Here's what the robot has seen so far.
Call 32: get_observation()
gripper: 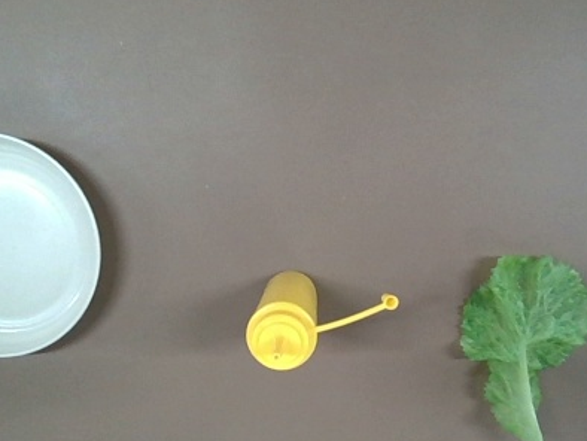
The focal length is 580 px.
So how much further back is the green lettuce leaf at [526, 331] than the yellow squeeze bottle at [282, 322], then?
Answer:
11.1 cm
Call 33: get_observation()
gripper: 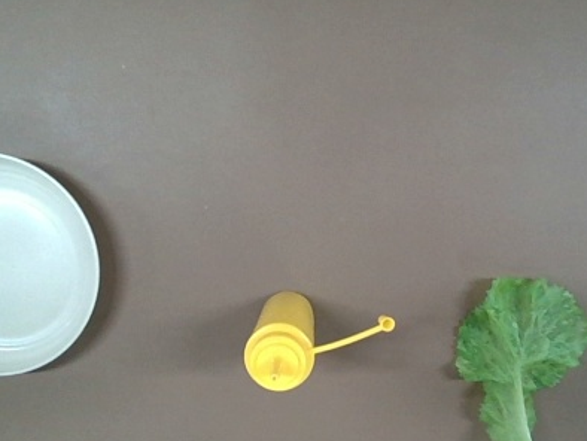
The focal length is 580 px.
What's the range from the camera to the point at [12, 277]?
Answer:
53.7 cm
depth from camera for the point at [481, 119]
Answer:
50.2 cm
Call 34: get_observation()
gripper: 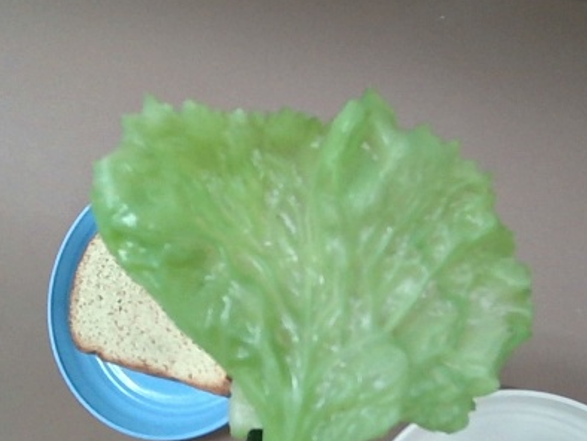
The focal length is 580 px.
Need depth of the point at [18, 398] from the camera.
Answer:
46.5 cm
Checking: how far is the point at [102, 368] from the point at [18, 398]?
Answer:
9.5 cm
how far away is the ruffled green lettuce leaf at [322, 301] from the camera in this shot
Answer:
13.3 cm
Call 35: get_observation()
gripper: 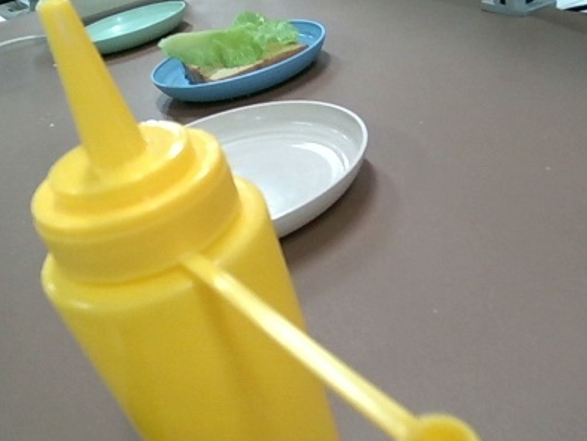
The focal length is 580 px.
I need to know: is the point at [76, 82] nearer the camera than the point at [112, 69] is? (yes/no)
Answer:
yes
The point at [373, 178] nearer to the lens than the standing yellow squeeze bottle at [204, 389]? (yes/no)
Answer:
no
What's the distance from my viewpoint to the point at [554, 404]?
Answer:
21.5 cm
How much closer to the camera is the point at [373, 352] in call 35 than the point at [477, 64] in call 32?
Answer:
22.7 cm
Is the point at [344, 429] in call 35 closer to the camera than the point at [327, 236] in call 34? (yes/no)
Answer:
no
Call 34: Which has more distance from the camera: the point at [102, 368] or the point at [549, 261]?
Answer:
the point at [102, 368]
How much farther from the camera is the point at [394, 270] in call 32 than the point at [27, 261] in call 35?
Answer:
9.1 cm
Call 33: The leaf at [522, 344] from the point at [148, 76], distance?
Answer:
40.6 cm
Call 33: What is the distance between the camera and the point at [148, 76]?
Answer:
52.1 cm
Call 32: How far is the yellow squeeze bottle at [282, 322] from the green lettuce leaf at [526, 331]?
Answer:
24.1 cm
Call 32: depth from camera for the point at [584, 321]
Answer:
49.3 cm
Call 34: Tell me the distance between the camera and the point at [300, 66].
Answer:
44.3 cm
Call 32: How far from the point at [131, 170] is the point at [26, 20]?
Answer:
15.5 cm
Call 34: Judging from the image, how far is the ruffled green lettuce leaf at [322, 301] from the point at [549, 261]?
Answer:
27.5 cm
